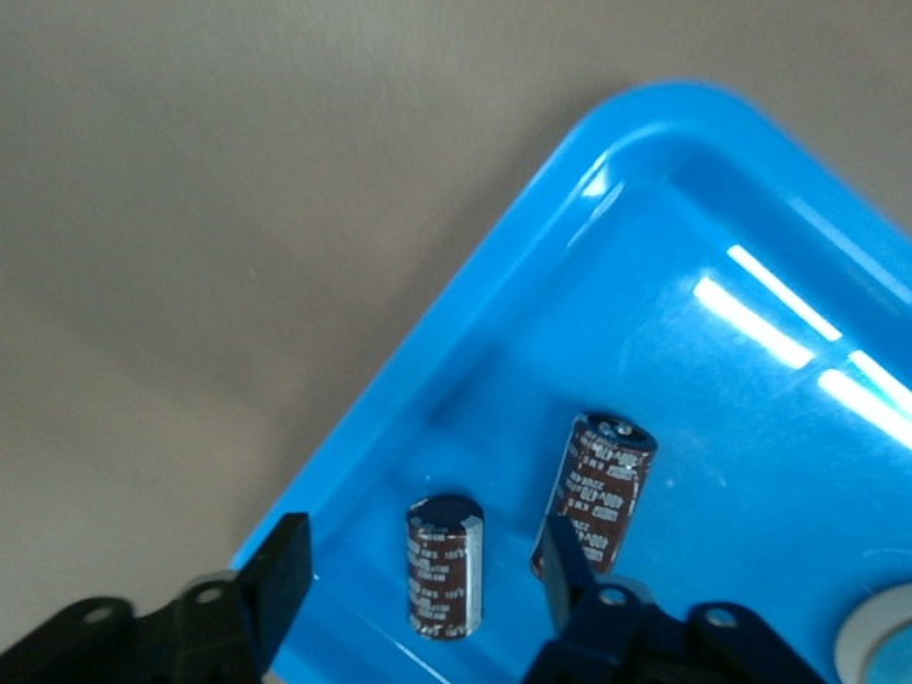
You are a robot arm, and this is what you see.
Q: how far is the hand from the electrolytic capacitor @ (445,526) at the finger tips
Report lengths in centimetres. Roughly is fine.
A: 4
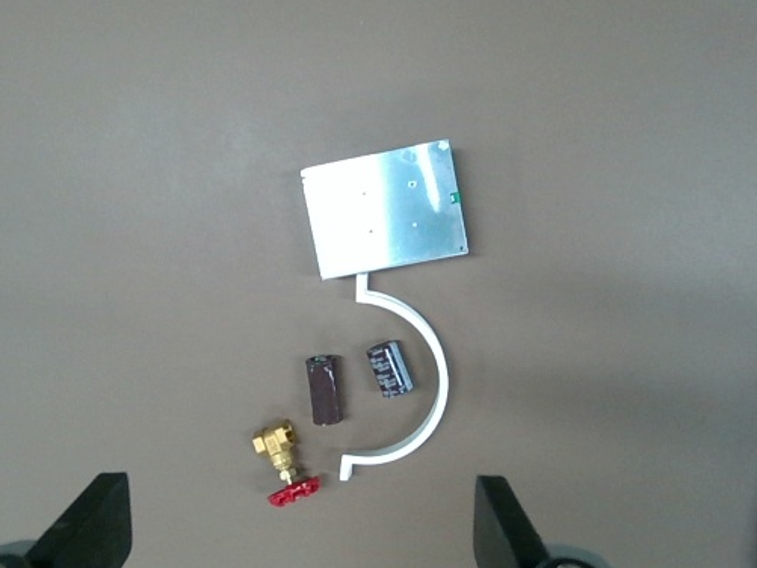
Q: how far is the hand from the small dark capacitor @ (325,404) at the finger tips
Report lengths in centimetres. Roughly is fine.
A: 39
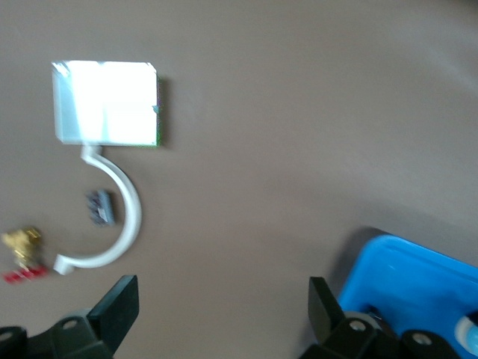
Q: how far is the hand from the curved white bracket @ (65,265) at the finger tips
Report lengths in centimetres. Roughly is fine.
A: 37
